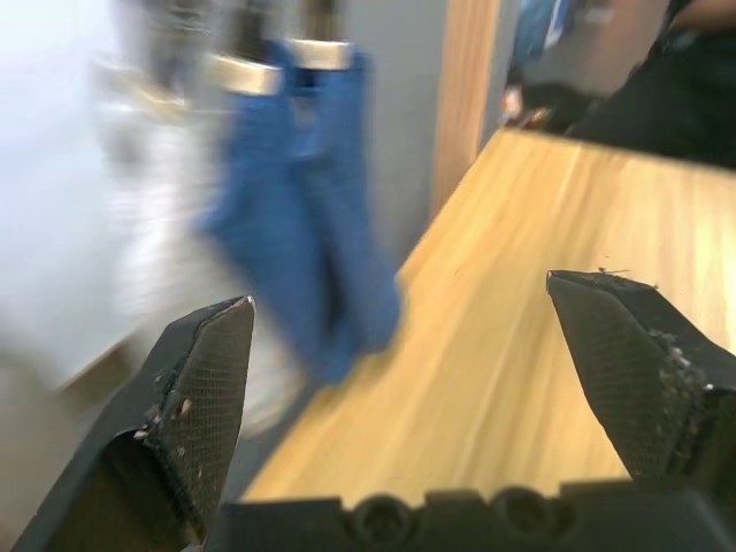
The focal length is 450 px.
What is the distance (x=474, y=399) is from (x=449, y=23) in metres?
0.32

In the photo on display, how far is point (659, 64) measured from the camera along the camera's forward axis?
0.89 metres

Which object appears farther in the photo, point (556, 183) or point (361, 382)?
point (556, 183)

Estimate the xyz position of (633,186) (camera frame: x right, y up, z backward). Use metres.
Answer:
(0.251, 0.081, -0.431)

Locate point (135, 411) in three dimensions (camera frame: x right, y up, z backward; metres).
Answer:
(-0.034, -0.020, -0.064)

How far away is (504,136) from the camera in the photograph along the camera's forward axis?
0.51m

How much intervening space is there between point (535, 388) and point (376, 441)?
0.342ft

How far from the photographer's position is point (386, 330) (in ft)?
0.87

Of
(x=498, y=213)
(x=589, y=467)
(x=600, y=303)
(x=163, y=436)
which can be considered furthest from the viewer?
(x=498, y=213)

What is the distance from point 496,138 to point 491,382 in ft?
1.03

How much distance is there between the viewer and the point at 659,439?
69mm

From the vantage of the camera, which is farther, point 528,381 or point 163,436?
point 528,381

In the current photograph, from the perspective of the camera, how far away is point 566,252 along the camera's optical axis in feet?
1.19

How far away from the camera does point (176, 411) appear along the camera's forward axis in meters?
0.07

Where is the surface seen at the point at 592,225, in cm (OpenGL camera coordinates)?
(19.0, 3.9, -38.7)

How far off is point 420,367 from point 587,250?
0.590 feet

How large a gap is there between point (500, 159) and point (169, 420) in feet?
1.50

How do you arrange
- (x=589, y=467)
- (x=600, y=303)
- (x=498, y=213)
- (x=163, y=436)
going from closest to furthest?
(x=163, y=436), (x=600, y=303), (x=589, y=467), (x=498, y=213)

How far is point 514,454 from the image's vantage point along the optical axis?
0.25 m

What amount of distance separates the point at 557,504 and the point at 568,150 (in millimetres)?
498

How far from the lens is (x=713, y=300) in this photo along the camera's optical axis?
323mm

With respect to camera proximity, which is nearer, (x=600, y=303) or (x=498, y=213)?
(x=600, y=303)

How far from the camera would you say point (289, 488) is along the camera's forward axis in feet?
0.77
